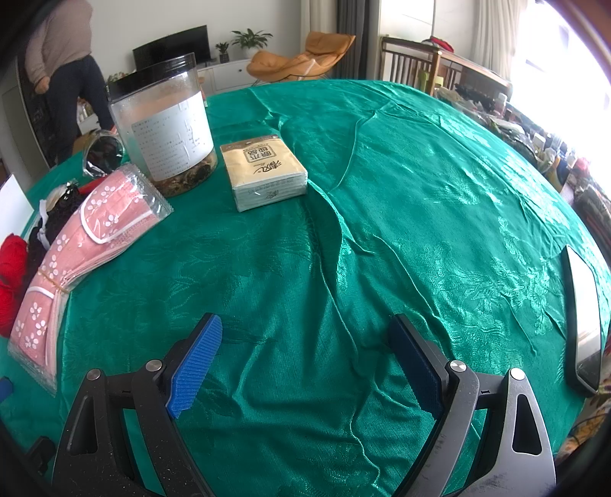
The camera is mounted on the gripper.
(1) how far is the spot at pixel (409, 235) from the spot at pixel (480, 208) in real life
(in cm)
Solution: Around 10.4 cm, point to point.
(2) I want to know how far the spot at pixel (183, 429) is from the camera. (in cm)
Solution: Close to 8.1 cm.
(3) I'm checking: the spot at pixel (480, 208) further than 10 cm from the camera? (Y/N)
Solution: Y
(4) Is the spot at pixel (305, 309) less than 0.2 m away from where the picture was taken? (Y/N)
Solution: Y
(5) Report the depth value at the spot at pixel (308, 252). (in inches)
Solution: 5.8 in from the camera.
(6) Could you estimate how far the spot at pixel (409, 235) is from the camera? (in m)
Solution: Around 0.154 m.
